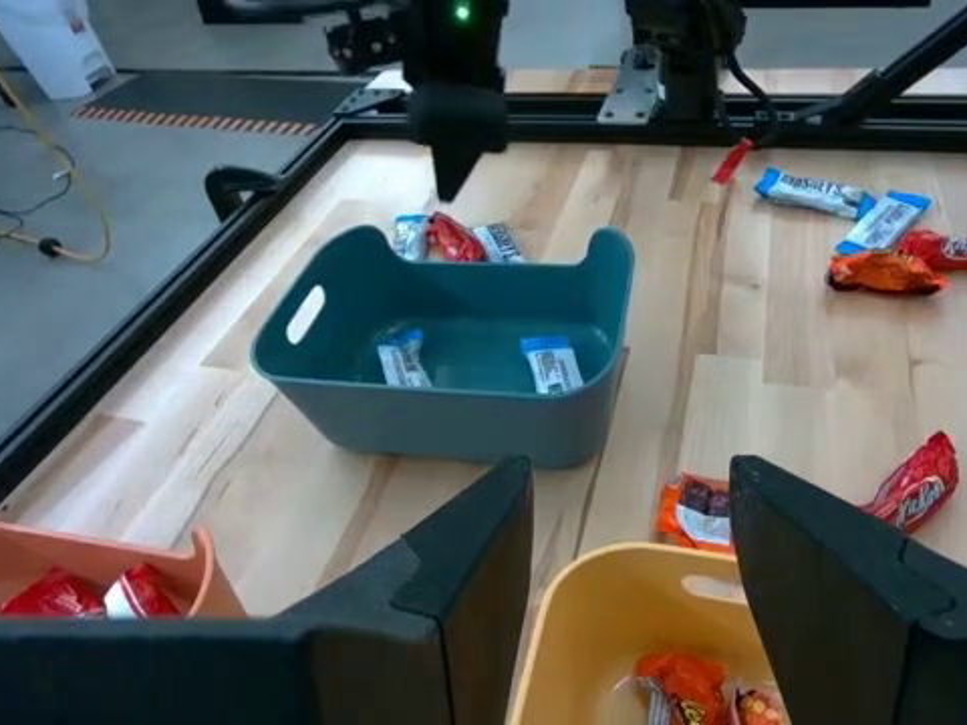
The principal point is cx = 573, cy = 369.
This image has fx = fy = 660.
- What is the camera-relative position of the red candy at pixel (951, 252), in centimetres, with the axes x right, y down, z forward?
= [26.4, -8.1, 45.2]
